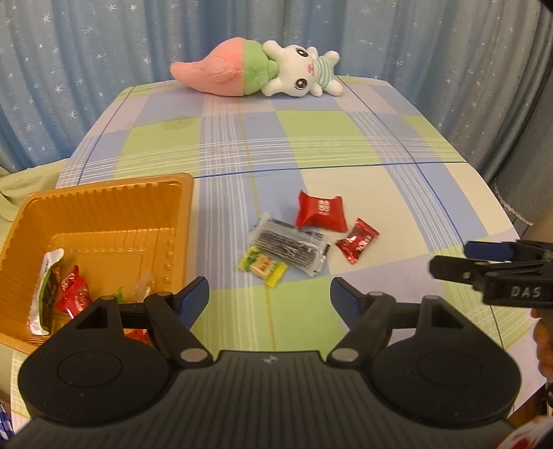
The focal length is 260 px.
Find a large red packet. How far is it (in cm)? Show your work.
Position in the image: (321, 211)
Edges: (321, 228), (324, 198)
Apparent size = √((324 - 321)² + (228 - 198)²) = 30 px
True size ≈ 3.6 cm
Distance from the camera = focal length × true size / apparent size = 260 × 3.6 / 30 = 31.2 cm
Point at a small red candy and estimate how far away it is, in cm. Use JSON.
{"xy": [356, 240], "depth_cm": 28.7}
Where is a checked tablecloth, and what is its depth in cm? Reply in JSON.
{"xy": [311, 137], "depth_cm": 43.0}
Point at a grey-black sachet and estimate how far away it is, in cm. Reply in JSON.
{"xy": [289, 244], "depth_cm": 27.4}
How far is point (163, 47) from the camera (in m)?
0.58
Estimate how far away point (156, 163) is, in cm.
38.1
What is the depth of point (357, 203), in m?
0.34
